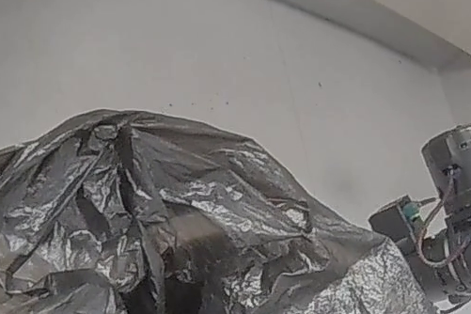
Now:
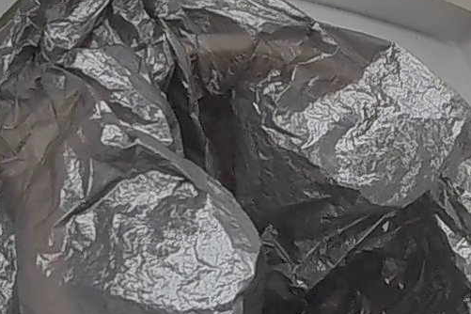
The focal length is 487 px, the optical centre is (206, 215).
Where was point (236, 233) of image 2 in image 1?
out of view
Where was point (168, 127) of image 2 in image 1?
out of view
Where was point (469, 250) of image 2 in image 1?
out of view
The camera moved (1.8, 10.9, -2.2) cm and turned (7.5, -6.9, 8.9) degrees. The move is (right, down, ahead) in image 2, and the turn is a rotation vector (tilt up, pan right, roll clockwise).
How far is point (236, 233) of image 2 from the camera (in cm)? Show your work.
Same point in image 1: out of view, so can't triangulate
Depth ≈ 12.6 cm
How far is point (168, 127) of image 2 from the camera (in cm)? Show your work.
Same point in image 1: out of view, so can't triangulate
Depth ≈ 16.2 cm
